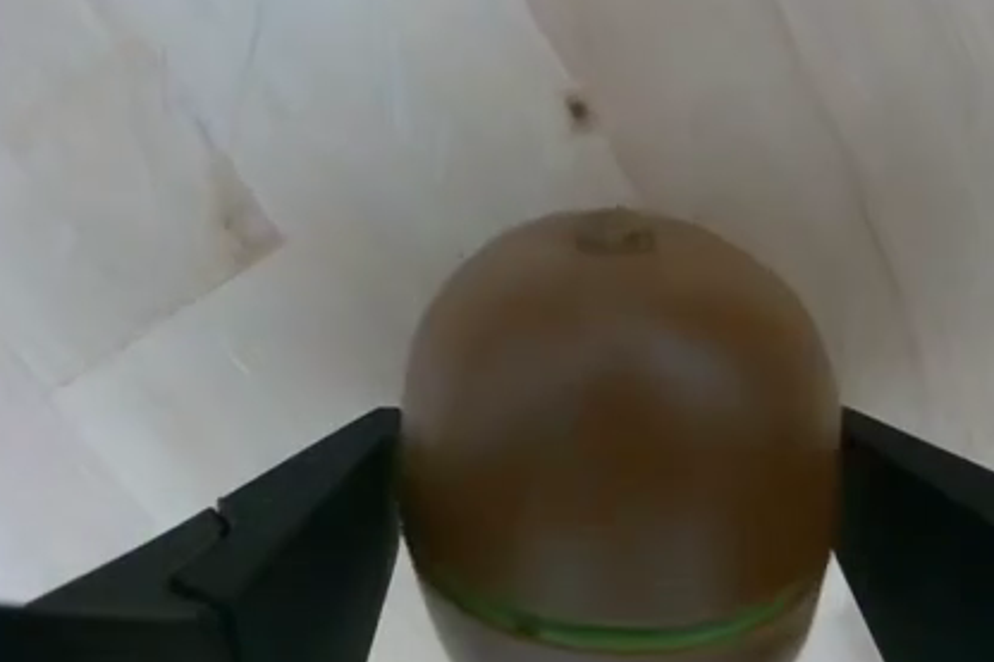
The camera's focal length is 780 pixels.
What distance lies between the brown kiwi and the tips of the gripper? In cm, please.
2.4

